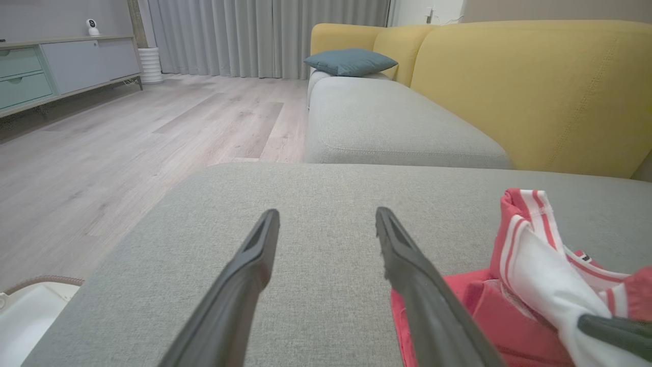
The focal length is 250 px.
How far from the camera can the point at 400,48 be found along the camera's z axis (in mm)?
1702

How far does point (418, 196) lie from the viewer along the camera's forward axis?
367 mm

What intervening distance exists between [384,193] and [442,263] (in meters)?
0.14

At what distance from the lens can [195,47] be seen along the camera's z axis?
3.23 m

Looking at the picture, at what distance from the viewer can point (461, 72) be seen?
0.99 m

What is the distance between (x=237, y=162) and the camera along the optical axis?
488 mm

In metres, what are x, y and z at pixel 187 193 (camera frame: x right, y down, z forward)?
(-0.211, 0.000, 0.377)

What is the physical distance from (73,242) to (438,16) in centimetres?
246.8

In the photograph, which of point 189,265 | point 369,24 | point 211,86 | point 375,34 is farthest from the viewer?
point 369,24

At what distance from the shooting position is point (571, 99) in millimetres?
557

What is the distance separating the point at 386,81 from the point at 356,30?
4.650 feet

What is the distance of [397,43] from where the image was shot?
5.755 ft

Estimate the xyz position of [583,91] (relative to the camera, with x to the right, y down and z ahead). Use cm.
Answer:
(58.8, -23.5, 53.5)

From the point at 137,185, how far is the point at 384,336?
1190mm

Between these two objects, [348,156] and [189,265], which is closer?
[189,265]

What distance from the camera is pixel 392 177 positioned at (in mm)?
431

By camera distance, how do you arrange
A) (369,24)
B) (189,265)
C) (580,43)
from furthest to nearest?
1. (369,24)
2. (580,43)
3. (189,265)

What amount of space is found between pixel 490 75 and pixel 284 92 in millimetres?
2247

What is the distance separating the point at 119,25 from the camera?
2.47 metres

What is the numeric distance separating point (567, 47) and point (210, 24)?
3731mm

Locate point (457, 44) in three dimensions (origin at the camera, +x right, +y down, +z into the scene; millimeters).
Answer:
(560, -639, 1035)

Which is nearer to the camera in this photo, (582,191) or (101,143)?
(582,191)

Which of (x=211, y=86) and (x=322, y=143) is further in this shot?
(x=211, y=86)
